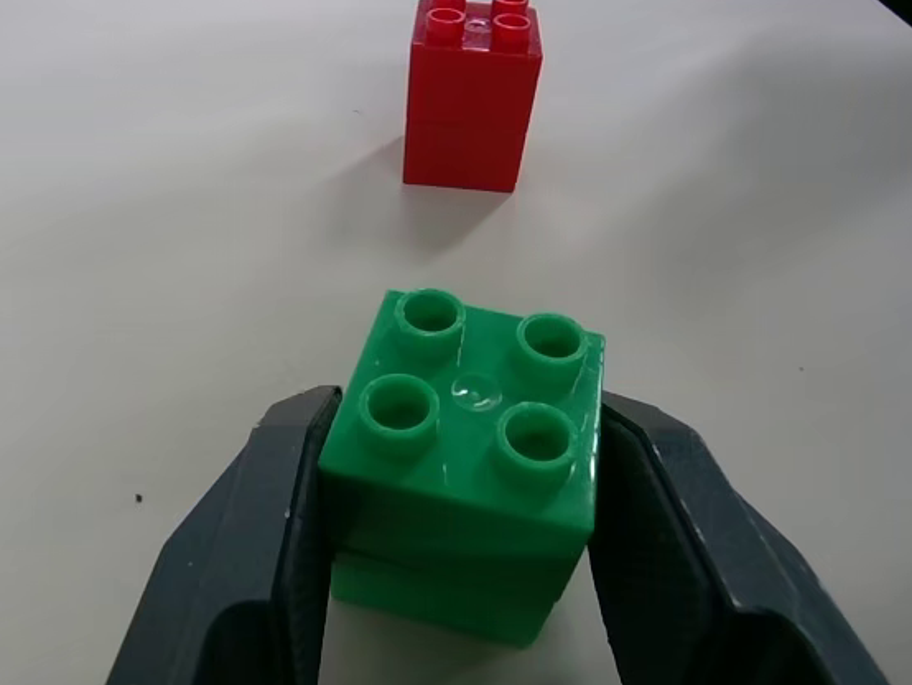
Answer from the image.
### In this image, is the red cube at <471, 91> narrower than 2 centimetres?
No.

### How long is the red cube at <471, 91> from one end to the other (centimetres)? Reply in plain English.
The length of the red cube at <471, 91> is about 4.9 centimetres.

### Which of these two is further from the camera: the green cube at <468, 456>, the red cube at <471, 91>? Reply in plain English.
Ranking the green cube at <468, 456> and the red cube at <471, 91> by depth, the farther comes out as the red cube.

